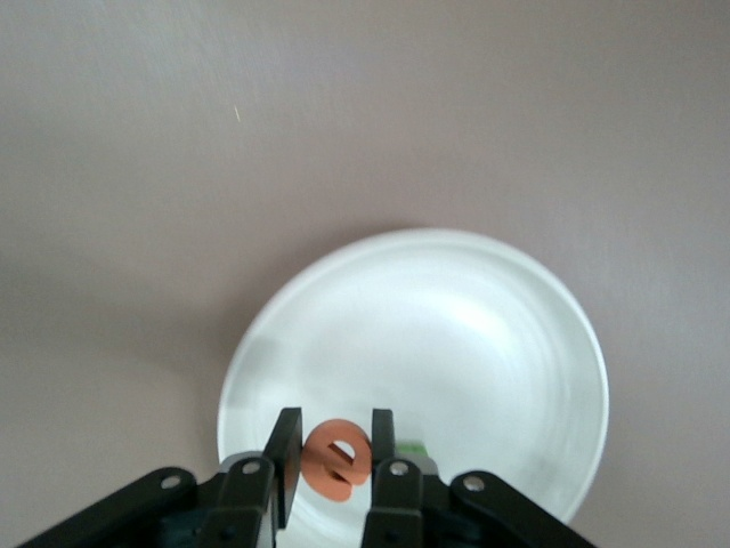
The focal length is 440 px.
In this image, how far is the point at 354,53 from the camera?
8.25 inches

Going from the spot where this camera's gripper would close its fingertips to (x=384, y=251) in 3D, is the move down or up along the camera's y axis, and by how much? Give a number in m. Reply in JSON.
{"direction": "up", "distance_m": 0.071}

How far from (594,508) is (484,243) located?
0.189 m

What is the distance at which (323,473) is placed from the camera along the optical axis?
152 millimetres

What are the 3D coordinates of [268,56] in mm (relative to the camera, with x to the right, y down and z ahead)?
(-46, -102, 205)

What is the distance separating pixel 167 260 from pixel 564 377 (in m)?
0.213

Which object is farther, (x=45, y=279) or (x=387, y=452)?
(x=45, y=279)

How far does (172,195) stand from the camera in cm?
20.9

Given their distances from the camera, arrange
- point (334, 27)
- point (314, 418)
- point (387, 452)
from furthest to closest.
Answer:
1. point (314, 418)
2. point (334, 27)
3. point (387, 452)

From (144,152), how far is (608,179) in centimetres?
23.6

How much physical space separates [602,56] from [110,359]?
0.293 meters

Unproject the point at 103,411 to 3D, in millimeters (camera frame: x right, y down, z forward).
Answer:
(-134, 69, 221)

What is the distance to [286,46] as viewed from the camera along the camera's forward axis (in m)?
0.205

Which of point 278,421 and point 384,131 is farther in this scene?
point 384,131

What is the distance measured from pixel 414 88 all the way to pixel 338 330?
125 millimetres

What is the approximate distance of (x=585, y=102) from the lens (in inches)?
8.96

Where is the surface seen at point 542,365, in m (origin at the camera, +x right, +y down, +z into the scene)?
(0.094, 0.048, 0.237)

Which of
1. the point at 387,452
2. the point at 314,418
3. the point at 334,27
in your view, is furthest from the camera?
the point at 314,418

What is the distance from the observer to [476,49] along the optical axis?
21.7 centimetres

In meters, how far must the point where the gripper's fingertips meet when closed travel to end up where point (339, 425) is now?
0.014

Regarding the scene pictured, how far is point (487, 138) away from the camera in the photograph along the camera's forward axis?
0.735ft

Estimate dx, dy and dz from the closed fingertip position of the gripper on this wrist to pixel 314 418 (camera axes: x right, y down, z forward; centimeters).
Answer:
(-1.7, 1.4, 6.5)

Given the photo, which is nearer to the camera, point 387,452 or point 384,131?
point 387,452

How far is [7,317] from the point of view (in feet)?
0.685

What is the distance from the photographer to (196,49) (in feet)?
0.658

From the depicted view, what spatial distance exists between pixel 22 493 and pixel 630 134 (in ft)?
1.203

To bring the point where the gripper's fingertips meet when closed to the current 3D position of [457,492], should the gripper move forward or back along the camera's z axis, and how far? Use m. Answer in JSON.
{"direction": "back", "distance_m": 0.057}
